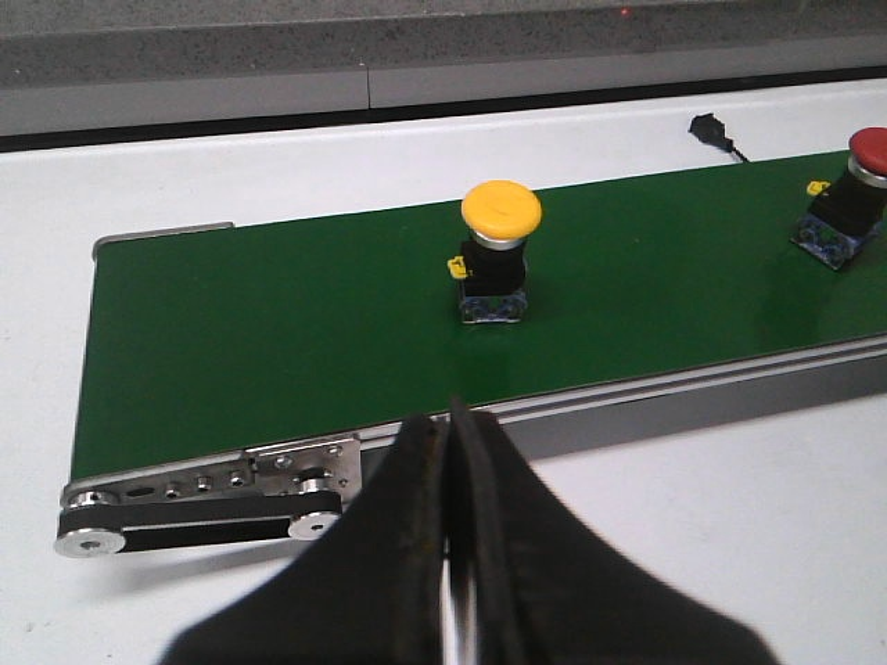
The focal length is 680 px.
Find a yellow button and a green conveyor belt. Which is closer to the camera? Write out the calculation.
Yellow button: at (501, 208), depth ≈ 32.1 cm
Green conveyor belt: at (236, 338), depth ≈ 35.5 cm
Depths: 32.1 < 35.5
Closer: yellow button
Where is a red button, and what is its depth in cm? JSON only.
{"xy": [866, 153], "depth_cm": 36.1}
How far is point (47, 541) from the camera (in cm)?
35.2
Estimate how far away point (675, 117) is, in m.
0.611
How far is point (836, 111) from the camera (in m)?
0.629
